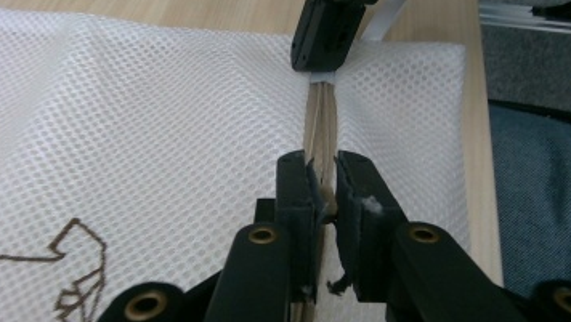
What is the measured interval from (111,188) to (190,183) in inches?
1.42

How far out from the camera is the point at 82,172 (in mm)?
164

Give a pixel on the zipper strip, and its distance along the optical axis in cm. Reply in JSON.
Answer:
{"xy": [321, 127], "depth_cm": 16.8}

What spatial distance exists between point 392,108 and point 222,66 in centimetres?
9.2

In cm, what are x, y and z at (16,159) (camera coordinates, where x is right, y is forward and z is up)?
(-12.6, 16.5, 0.1)

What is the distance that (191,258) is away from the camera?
0.147 m

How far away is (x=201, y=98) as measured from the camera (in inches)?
7.11

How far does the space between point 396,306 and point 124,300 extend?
0.052m

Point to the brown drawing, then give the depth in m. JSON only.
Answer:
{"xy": [74, 282], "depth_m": 0.145}

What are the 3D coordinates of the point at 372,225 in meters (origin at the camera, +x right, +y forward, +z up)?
(0.019, 0.076, -0.014)

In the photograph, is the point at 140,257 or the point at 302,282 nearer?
the point at 302,282

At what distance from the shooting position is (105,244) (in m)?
0.151

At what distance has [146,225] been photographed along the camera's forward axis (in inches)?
6.07

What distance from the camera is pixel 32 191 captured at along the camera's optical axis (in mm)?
159

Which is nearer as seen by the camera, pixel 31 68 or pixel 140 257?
pixel 140 257

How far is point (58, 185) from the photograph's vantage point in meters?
0.161

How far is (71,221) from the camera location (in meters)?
0.154

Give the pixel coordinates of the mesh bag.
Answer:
(154,124)

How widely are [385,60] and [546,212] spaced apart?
0.460ft
